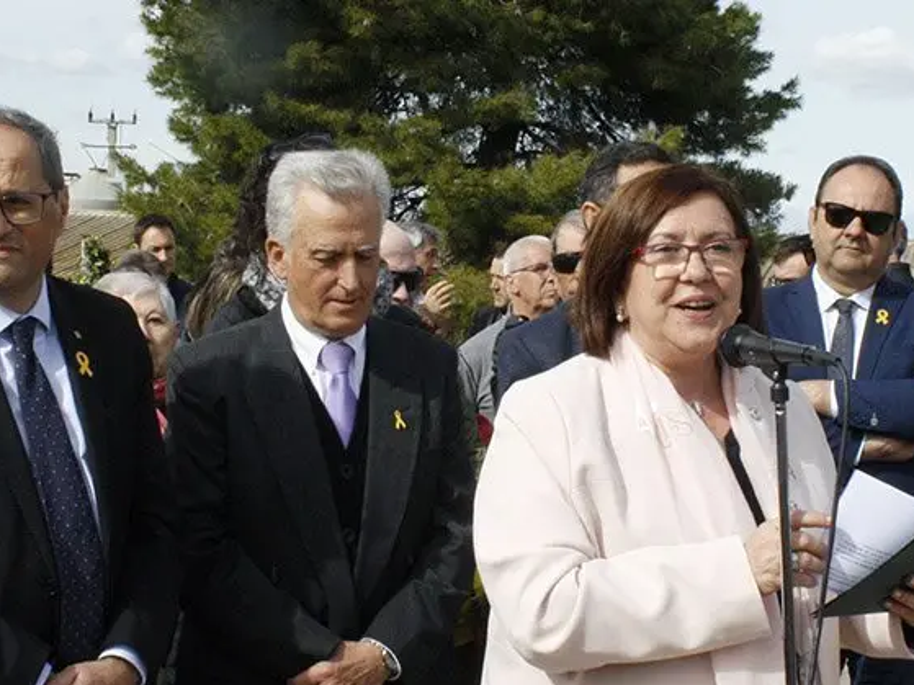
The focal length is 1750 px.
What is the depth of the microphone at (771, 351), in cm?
315.0
